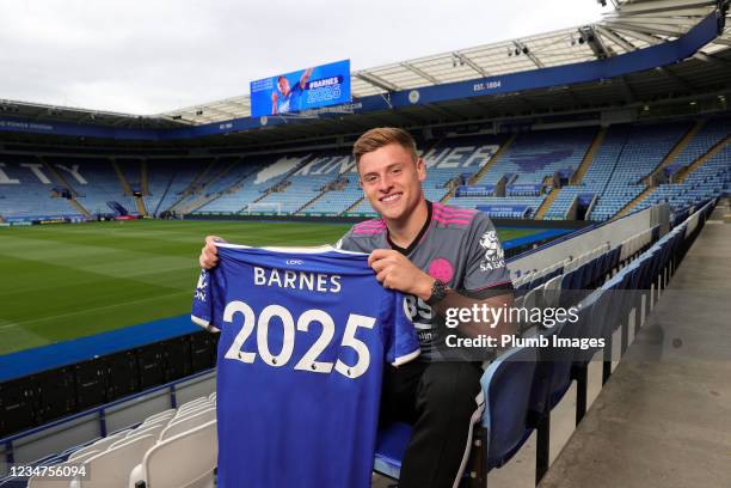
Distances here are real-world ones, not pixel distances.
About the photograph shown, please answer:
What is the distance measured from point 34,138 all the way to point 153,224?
20267 mm

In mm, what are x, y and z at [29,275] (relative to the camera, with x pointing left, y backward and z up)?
(10183, -13266, -959)

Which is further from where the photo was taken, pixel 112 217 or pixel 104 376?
pixel 112 217

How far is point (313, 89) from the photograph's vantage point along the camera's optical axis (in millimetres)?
28062

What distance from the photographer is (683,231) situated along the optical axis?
312 inches

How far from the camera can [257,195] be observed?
44938 millimetres

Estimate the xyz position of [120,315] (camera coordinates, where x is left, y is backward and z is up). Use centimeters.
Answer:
(493, -880, -143)

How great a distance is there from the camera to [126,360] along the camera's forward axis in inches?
207

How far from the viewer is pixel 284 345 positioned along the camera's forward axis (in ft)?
6.34

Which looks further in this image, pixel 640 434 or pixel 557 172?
pixel 557 172

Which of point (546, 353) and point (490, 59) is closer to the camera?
point (546, 353)

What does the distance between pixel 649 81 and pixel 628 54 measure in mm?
6032

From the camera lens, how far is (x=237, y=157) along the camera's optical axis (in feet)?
177

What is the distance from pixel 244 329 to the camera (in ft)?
6.65

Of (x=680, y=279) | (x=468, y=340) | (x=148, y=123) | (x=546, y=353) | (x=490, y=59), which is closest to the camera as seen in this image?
(x=468, y=340)

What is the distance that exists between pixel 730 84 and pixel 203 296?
34.8 meters

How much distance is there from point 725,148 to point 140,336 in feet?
106

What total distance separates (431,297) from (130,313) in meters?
8.91

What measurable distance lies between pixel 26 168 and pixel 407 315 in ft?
187

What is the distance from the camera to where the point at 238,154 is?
53.7 metres

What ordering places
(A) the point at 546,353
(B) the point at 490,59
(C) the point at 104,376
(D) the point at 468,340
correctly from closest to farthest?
(D) the point at 468,340 → (A) the point at 546,353 → (C) the point at 104,376 → (B) the point at 490,59

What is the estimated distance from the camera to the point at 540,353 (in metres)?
2.24

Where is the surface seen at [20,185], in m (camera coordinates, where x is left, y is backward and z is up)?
(33.90, -43.09, 5.70)
